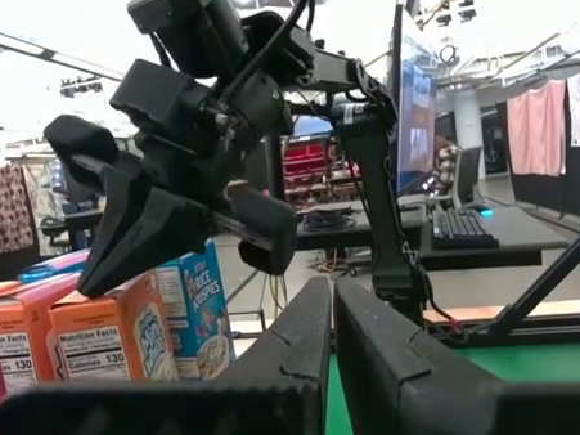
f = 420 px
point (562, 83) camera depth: 4.525 m
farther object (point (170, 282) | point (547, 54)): point (547, 54)
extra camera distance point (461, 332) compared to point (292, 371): 0.611 m
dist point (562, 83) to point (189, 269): 5.407 m
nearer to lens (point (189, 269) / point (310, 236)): point (189, 269)
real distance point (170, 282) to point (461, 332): 0.523 m
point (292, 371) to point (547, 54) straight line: 5.523 m
